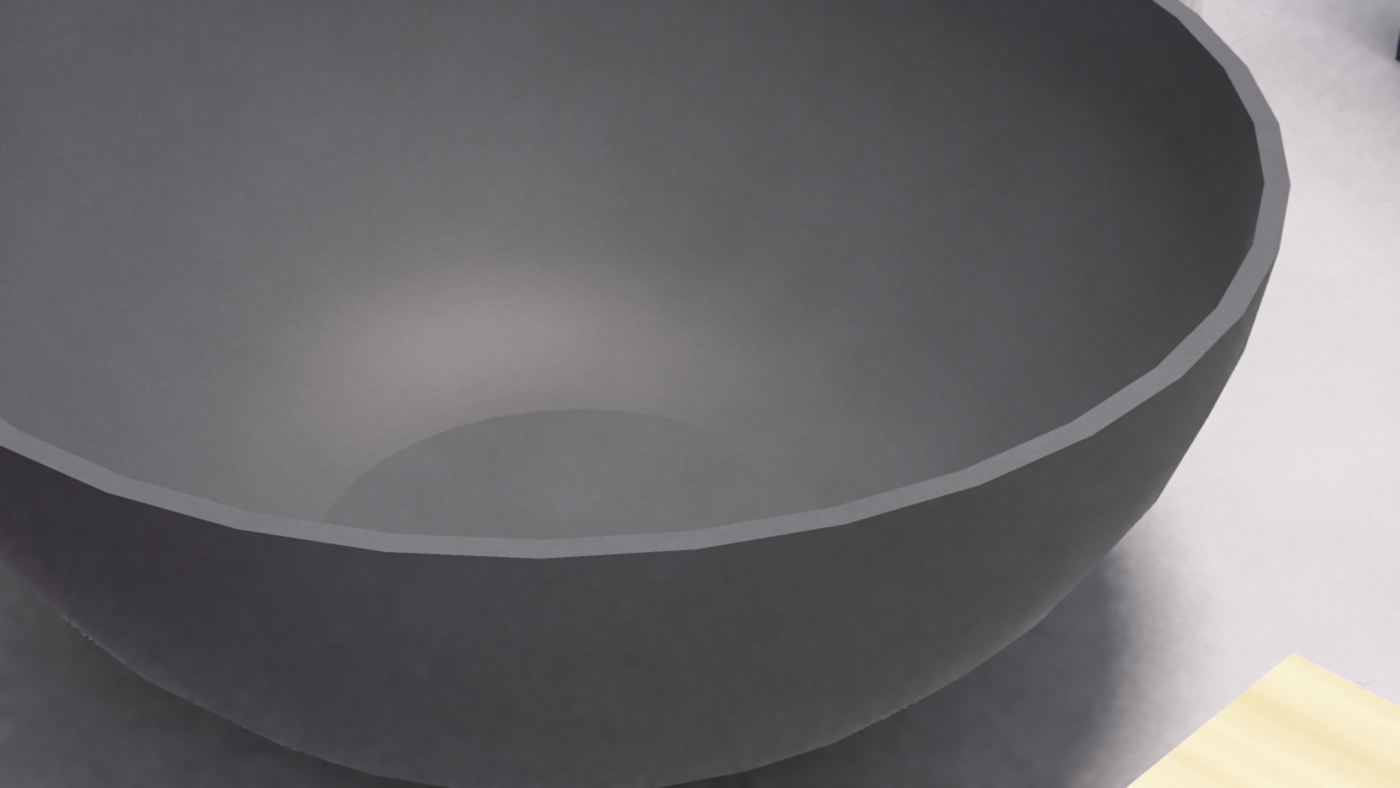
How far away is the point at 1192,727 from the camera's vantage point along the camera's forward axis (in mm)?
370

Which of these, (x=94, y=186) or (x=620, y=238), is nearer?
(x=94, y=186)

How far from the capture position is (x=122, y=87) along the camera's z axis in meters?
0.408

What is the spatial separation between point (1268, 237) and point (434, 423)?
0.431ft

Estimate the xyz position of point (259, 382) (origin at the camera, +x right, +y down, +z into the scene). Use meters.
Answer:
(-0.061, -0.002, 0.413)

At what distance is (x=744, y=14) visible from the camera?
0.431 m

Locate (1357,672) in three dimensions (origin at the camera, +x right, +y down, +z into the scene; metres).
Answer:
(0.083, 0.035, 0.379)

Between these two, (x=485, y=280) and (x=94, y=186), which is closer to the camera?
(x=94, y=186)

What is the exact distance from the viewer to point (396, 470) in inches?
16.10

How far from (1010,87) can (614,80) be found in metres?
0.060

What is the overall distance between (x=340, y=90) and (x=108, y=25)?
0.037 m

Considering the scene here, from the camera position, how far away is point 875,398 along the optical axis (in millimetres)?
414

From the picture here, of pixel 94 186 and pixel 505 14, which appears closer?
pixel 94 186

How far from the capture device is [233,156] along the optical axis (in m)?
0.420

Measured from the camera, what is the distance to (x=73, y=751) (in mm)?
366

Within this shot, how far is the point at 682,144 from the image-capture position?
1.428 feet

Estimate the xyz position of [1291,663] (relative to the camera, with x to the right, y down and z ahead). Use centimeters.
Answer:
(5.3, 2.4, 27.0)

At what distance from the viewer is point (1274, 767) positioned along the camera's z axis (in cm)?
25.8

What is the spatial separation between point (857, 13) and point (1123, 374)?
0.249 ft

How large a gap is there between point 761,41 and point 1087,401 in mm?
81

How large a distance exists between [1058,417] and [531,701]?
109 millimetres
